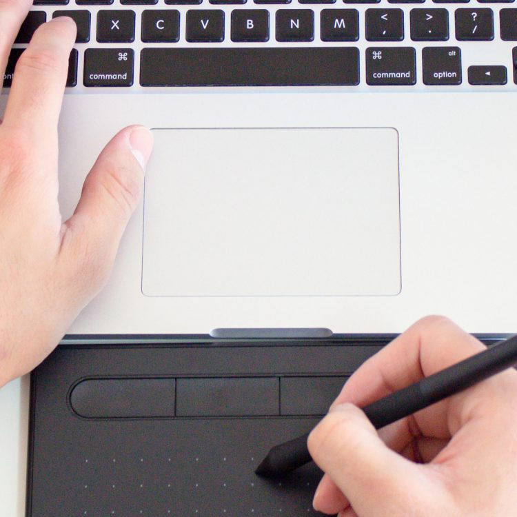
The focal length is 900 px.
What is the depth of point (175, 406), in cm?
36.6
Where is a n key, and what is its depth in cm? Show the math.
Position in the image: (295, 25)
Opposite edges: (276, 25), (313, 25)
Apparent size = 313 - 276 = 37 px
Actual size ≈ 1.6 cm
Depth = focal length × actual size / apparent size = 900 × 1.6 / 37 = 38.9 cm
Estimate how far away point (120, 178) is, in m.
0.364
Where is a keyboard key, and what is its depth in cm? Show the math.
Position in the image: (249, 65)
Opposite edges: (142, 67), (357, 65)
Apparent size = √((357 - 142)² + (67 - 65)²) = 215 px
Actual size ≈ 9.2 cm
Depth = focal length × actual size / apparent size = 900 × 9.2 / 215 = 38.5 cm
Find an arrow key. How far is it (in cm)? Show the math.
Position in the image: (487, 75)
Opposite edges: (469, 75), (506, 75)
Apparent size = 506 - 469 = 37 px
Actual size ≈ 1.6 cm
Depth = focal length × actual size / apparent size = 900 × 1.6 / 37 = 38.9 cm
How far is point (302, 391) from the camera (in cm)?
36.8
